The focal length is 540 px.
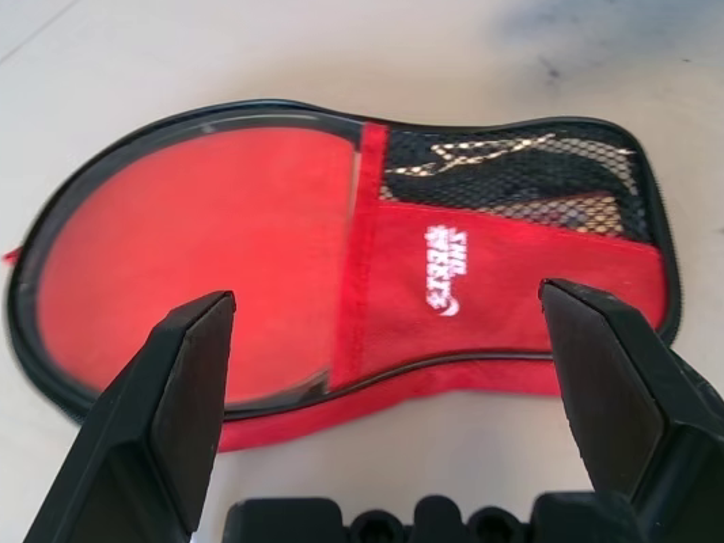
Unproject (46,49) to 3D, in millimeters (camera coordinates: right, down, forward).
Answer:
(-229, -161, 386)

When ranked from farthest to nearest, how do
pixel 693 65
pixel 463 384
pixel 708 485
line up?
pixel 693 65
pixel 463 384
pixel 708 485

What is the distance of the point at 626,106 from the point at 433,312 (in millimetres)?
170

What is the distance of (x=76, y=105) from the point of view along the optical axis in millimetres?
341

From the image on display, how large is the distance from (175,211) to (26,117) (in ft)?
0.539

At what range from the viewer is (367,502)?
18.1cm

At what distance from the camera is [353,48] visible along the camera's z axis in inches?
13.61

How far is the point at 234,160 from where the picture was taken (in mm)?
271

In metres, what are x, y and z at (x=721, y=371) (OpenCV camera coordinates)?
(0.131, 0.037, 0.197)

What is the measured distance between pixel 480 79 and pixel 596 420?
0.259 meters

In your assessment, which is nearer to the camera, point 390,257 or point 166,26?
point 390,257

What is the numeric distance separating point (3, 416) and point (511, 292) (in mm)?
212

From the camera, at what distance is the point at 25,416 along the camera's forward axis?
0.697 ft

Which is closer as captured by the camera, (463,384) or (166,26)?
(463,384)

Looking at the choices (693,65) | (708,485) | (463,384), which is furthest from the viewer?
(693,65)

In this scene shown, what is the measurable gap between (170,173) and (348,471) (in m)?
0.174

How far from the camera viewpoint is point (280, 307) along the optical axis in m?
0.221

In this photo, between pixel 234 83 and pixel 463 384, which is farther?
pixel 234 83

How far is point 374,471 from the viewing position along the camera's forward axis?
186mm

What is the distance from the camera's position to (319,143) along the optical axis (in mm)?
272

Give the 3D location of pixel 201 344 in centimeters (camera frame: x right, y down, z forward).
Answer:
(-3.1, 1.4, 10.2)

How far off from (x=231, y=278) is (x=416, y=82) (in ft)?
0.549

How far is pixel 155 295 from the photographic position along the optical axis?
0.233 m
